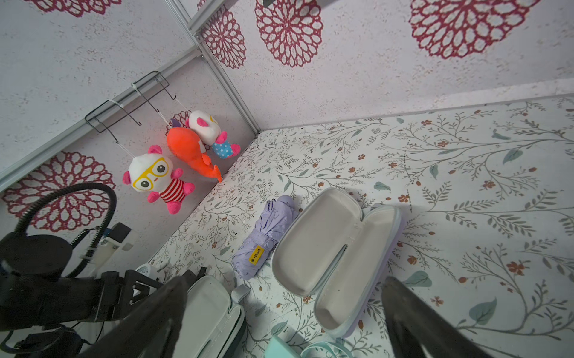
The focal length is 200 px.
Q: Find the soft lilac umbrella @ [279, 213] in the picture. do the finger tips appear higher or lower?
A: lower
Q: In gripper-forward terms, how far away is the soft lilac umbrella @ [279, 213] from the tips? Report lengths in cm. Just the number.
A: 26.9
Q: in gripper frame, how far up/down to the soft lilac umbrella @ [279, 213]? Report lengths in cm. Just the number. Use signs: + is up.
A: -15.7
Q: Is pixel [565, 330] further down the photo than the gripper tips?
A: yes
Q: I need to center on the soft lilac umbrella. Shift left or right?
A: left
